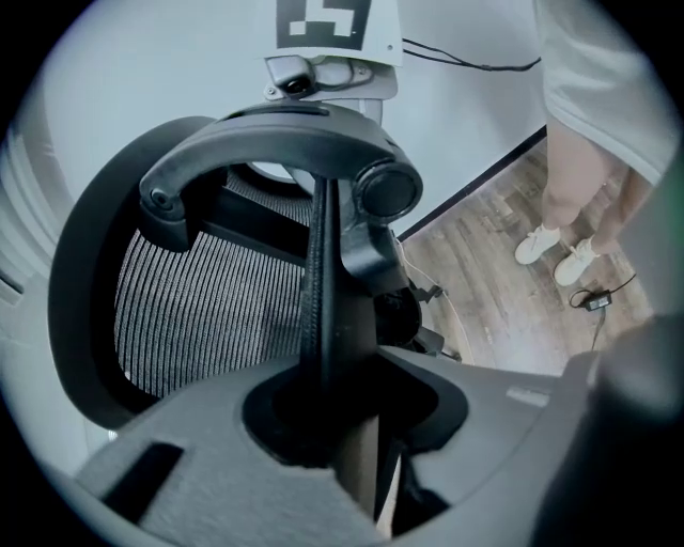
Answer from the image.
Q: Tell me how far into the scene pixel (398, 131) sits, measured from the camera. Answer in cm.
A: About 60.7 centimeters.
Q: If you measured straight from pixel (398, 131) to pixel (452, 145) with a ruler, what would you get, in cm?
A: About 36.3 centimeters.
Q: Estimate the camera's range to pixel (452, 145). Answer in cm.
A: About 67.2 centimeters.
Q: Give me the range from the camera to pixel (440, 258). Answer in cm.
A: About 97.4 centimeters.
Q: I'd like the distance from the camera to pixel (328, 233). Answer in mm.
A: About 81 millimeters.
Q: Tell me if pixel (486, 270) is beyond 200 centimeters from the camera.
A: No.
